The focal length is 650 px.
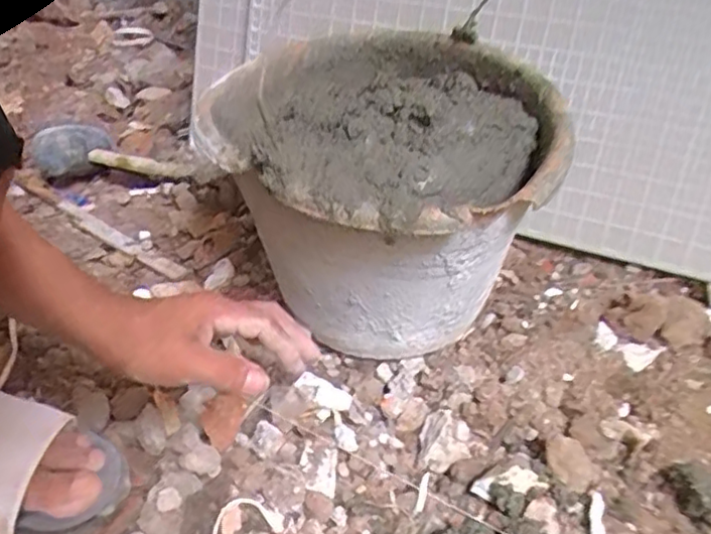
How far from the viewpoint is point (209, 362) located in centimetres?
40.8

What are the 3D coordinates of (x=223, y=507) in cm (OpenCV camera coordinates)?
(-9.9, 17.9, 48.6)

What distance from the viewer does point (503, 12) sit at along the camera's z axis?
627 mm

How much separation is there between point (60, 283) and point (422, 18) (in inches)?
17.28

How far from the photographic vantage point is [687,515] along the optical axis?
0.457 meters

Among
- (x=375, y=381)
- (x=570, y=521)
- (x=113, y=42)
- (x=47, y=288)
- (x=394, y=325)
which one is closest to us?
(x=47, y=288)

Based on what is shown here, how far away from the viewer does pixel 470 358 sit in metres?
0.568

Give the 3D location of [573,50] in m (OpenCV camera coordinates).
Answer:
(0.200, -0.198, 0.597)

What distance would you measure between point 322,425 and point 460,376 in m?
0.124

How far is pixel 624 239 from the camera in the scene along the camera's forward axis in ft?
2.064

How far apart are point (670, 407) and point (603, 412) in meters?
0.051

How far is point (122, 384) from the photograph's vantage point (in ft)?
1.881

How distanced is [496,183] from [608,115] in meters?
0.183

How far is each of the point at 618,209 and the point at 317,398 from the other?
33.8 cm

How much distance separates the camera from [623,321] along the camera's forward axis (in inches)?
21.41

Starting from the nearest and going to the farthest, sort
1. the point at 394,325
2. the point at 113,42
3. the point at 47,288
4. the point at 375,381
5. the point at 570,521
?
1. the point at 47,288
2. the point at 570,521
3. the point at 394,325
4. the point at 375,381
5. the point at 113,42

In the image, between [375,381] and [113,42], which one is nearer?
[375,381]

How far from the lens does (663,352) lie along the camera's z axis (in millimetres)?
532

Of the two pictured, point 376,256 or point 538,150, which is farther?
point 538,150

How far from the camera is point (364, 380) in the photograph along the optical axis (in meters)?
0.569

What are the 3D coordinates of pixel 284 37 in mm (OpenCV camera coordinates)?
(-77, -250, 712)

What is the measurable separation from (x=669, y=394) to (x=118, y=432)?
1.468ft
